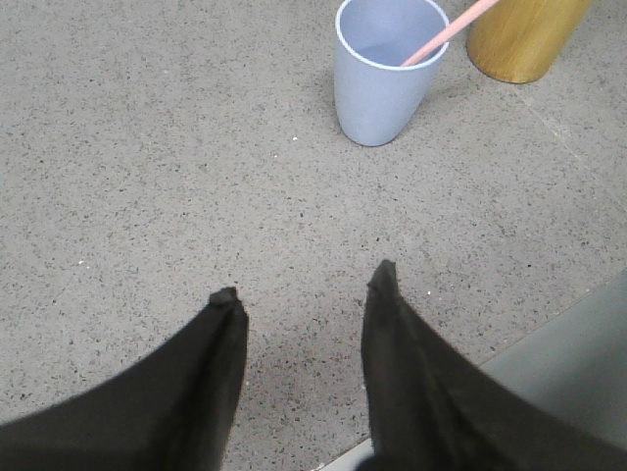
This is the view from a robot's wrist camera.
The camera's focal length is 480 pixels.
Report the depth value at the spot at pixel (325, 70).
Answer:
~44.7 cm
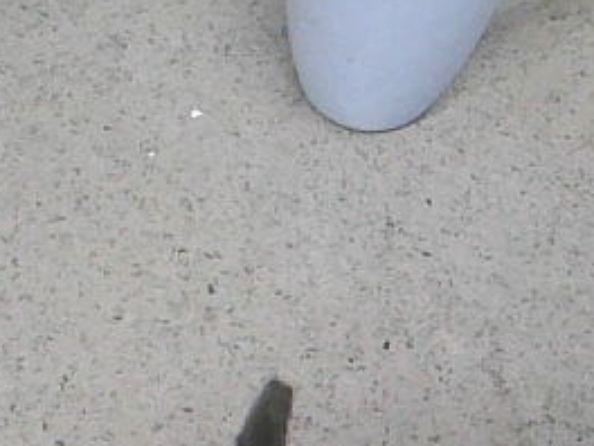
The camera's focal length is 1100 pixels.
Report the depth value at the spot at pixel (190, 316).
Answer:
~36.9 cm
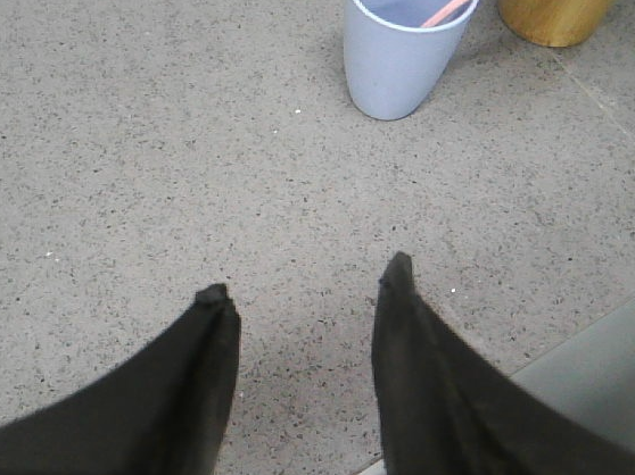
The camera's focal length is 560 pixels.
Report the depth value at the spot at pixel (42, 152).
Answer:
~38.1 cm
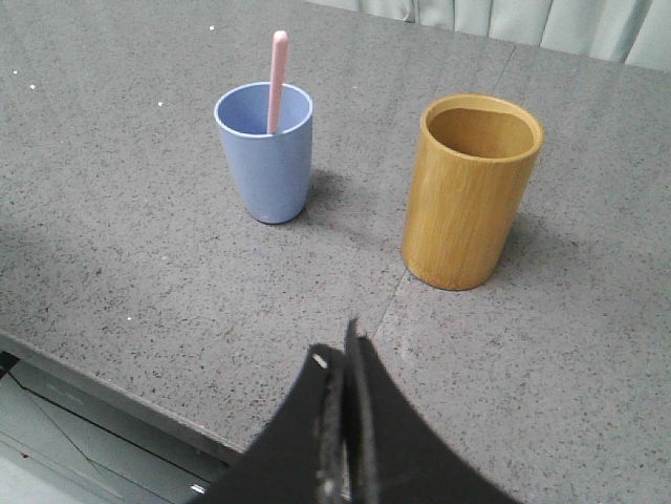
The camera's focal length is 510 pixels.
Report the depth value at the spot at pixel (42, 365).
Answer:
~39.4 cm
